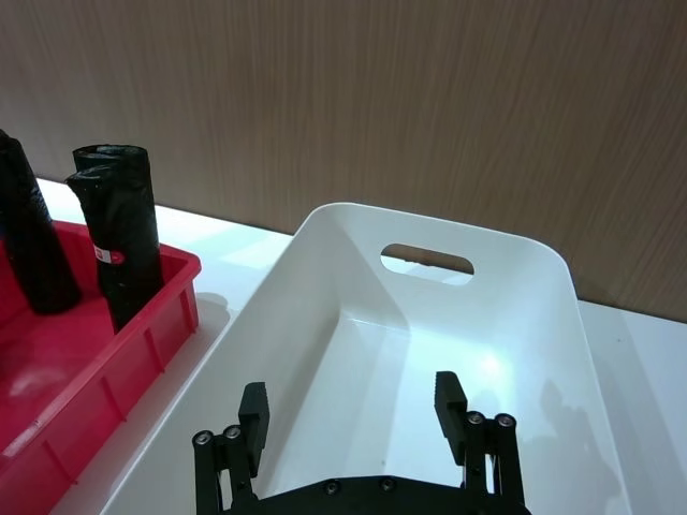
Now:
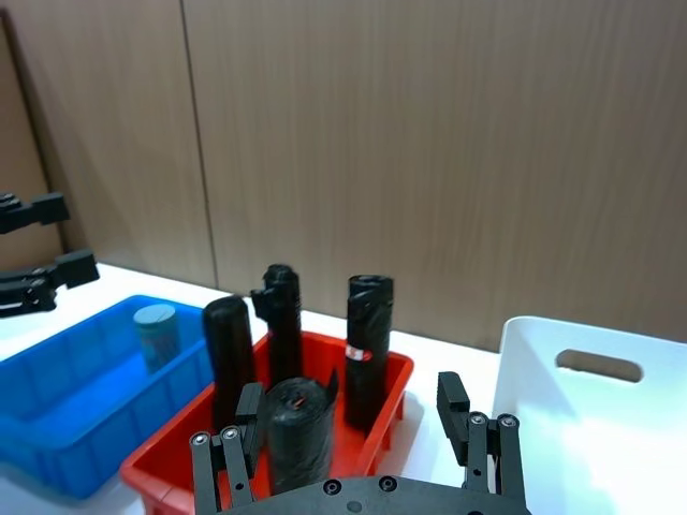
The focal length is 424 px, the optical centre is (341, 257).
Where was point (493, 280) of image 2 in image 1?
[332, 156]
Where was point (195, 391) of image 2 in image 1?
out of view
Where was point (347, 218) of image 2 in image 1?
[147, 69]
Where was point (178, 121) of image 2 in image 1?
out of view
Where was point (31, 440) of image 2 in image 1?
out of view
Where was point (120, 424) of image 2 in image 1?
out of view
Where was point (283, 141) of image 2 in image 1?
out of view
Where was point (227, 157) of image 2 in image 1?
out of view
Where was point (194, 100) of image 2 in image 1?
out of view
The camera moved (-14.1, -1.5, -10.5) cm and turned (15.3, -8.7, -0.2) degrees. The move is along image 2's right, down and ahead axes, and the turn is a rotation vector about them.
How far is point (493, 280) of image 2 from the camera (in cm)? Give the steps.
In image 1: (332, 156)
Lens distortion: small
With the camera's turn undone = (332, 156) rotated by (-15.3, 8.7, 0.2) degrees = (397, 271)
Shift in x = 397 - 493 = -96 px
Pixels from centre = 397 - 341 = 56 px
Depth = (focal length * move right - pixels from centre * move ahead) / shift = (424 * (-14.1) - 56 * (-10.5)) / (-96) = (-5978.4 - (-588)) / (-96) = -5390.4 / (-96) = 56.1 cm
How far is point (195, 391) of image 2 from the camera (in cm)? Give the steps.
In image 1: out of view, so can't triangulate
Depth by eye ~ 48.6 cm
